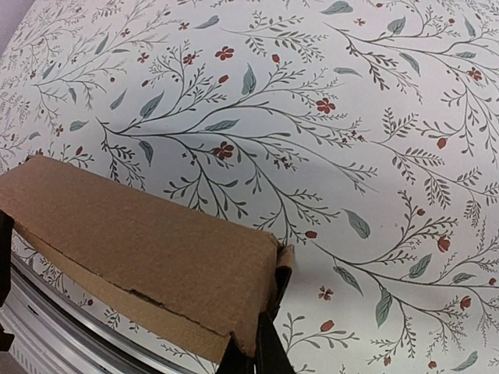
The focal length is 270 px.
**How much should the hand move up or down, in its own frame, to line up with the cardboard at column 188, row 273?**
Up: 20 mm.

**Along the gripper's pointing direction, how far is the fingertip plane from the cardboard at column 188, row 273?**
About 7 mm.

**Where is the cardboard at column 188, row 273 left-right relative to the gripper fingers, and how far?**
Left: 24 mm.

